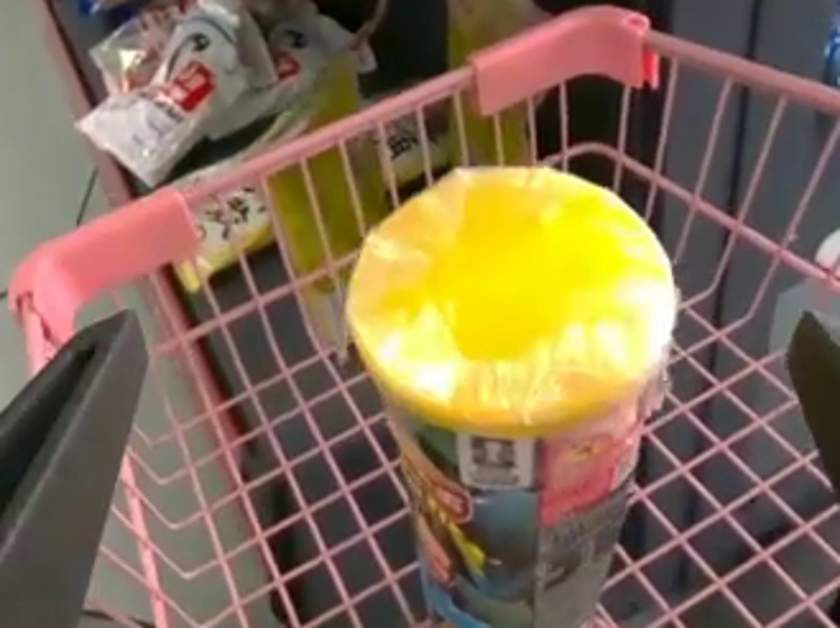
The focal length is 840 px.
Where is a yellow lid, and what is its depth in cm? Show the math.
Position in the image: (511, 307)
Endpoints: (348, 302), (675, 302)
Apparent span = 675 - 348 = 327 px
Actual span ~ 6.9 cm
Depth = focal length * actual span / apparent span = 840 * 6.9 / 327 = 17.7 cm
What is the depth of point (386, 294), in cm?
18.2
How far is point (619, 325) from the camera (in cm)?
17.0
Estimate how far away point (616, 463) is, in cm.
20.4
